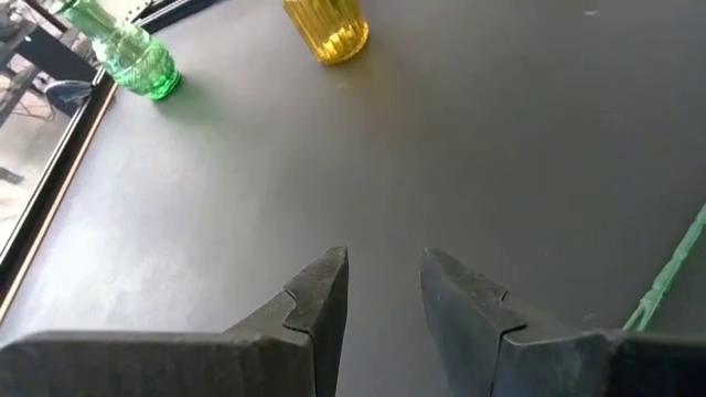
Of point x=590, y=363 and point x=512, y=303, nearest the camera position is point x=590, y=363.
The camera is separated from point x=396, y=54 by 32.9 centimeters.
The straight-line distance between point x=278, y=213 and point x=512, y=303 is 24.2 centimeters.
